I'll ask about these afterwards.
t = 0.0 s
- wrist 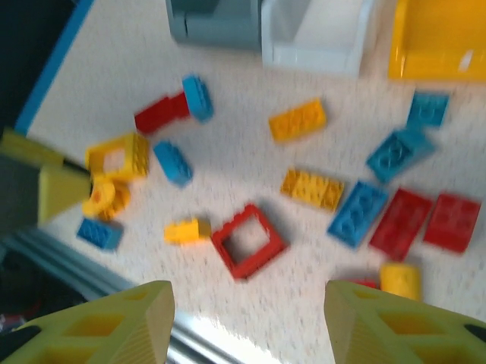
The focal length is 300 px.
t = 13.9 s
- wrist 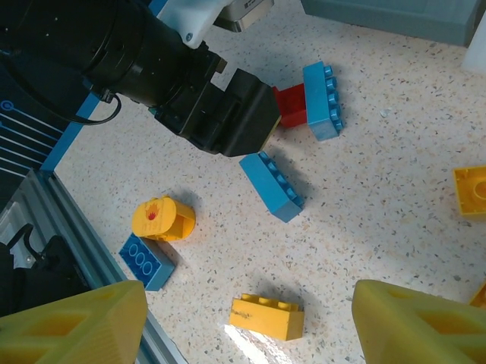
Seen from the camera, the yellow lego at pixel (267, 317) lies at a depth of 212 millimetres.
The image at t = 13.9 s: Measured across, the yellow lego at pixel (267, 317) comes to 25 millimetres.
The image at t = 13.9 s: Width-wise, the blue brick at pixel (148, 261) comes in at 36 millimetres.
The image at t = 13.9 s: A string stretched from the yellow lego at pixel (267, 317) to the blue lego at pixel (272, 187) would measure 99 millimetres.
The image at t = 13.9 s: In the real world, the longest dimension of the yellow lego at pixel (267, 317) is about 55 millimetres.
